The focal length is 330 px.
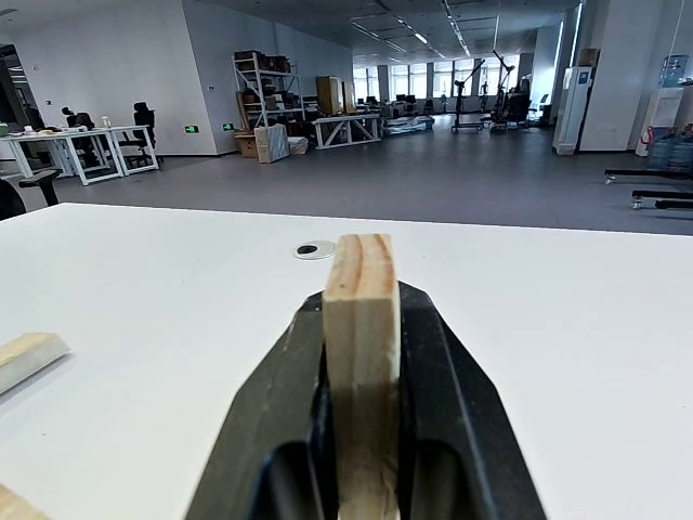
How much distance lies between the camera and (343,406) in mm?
62

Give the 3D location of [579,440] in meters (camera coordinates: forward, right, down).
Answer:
(0.174, 0.116, 0.088)

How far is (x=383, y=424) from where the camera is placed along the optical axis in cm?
6.3

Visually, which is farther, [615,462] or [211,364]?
[211,364]

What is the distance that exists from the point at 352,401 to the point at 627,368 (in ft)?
0.768

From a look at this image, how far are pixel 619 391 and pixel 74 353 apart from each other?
0.383 meters

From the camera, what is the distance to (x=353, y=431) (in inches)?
2.48

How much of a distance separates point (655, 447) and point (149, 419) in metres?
0.282

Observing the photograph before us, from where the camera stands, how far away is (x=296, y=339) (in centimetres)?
6.8

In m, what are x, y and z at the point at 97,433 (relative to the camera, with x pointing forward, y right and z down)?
(0.193, -0.154, 0.093)

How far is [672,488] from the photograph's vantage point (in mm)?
150

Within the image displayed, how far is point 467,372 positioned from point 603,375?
8.10 inches

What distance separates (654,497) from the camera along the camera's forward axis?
0.148m

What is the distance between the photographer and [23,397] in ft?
0.721

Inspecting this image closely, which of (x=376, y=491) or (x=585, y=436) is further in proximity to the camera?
(x=585, y=436)

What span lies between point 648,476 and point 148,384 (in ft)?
0.958

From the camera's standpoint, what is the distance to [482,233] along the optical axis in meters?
0.400

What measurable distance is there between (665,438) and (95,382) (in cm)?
35.0

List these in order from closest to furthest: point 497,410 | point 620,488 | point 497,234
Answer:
point 497,410 → point 620,488 → point 497,234

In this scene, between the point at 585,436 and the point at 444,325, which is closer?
the point at 444,325

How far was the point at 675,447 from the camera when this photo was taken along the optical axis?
0.543ft

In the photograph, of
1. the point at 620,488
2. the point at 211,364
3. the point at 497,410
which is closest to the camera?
the point at 497,410

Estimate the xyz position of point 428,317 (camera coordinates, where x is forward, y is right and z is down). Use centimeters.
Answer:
(7.1, 1.5, 0.9)
